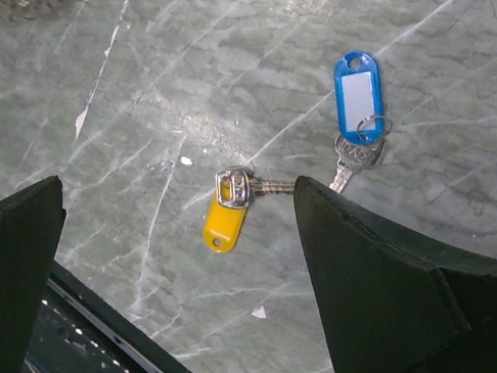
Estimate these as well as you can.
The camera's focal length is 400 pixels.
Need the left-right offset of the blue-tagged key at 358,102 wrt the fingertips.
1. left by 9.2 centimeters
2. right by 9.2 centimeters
2. right by 9.2 centimeters
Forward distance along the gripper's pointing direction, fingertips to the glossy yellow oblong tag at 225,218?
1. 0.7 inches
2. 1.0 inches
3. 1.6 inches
3. 1.6 inches
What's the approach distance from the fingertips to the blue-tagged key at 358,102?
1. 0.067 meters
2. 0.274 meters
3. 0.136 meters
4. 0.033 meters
1. 0.067 meters
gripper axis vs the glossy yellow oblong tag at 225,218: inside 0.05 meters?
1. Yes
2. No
2. No
